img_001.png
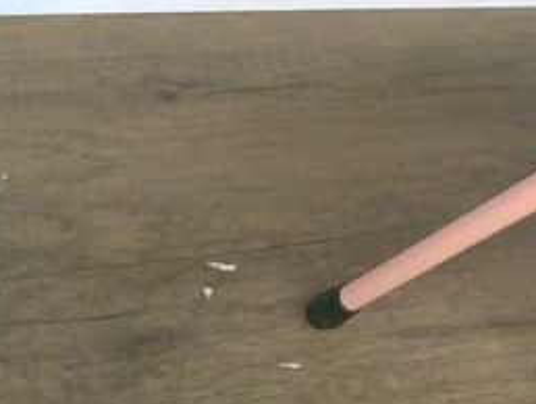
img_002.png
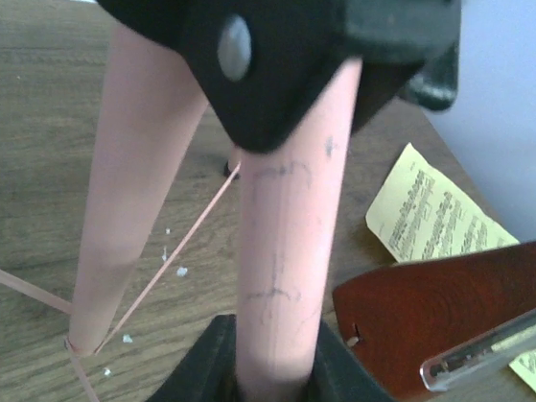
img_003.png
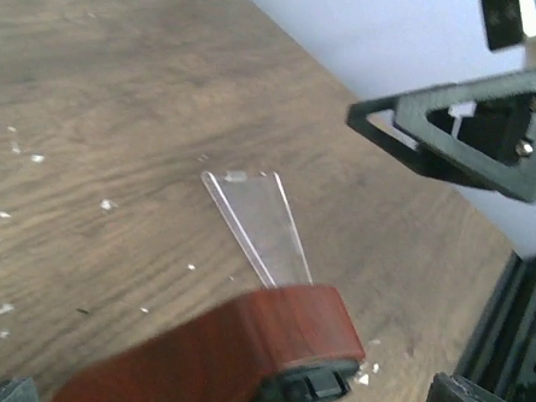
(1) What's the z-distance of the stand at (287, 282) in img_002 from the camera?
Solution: ~2.4 inches
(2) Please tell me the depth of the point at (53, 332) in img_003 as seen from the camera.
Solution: ~11.4 inches
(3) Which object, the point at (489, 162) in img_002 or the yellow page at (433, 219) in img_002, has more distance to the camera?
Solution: The point at (489, 162) in img_002
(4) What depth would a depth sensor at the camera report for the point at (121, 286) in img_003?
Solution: ~13.2 inches
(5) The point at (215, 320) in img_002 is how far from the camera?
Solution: ~3.4 inches
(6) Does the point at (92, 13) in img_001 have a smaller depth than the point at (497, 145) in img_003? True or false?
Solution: False
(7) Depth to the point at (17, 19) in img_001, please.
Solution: ~22.6 inches
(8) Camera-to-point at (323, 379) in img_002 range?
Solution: ~2.7 inches
